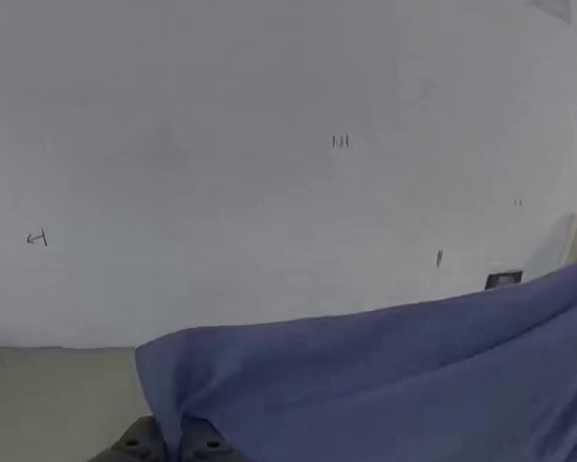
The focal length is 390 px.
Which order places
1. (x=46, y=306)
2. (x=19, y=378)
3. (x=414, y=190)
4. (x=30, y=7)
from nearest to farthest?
(x=30, y=7) → (x=19, y=378) → (x=46, y=306) → (x=414, y=190)

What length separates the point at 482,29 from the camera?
0.832 m

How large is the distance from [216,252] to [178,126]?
0.904ft

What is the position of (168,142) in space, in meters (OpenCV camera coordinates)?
(-0.223, -0.172, 0.716)

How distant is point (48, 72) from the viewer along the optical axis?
0.598m

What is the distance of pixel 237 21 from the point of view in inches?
26.64

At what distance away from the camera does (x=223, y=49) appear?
68.7 cm

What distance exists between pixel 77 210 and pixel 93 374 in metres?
0.350

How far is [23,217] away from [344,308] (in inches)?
30.53

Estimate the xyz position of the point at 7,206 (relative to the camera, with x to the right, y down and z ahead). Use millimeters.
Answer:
(-559, -59, 654)

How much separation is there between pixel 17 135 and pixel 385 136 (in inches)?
29.88

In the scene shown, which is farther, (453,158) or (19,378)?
(453,158)

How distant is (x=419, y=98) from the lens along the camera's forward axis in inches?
33.14

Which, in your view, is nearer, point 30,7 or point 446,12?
point 30,7

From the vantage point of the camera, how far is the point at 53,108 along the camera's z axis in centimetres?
62.4

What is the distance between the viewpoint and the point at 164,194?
2.455 feet

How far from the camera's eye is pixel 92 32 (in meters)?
0.599

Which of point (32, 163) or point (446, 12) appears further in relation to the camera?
point (446, 12)

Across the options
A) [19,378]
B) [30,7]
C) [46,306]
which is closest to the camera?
[30,7]

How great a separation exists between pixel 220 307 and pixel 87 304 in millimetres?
305

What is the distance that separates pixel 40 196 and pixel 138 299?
31.3 cm

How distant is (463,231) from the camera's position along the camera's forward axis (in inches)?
39.90

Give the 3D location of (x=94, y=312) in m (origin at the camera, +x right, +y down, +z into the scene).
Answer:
(-0.430, 0.183, 0.792)
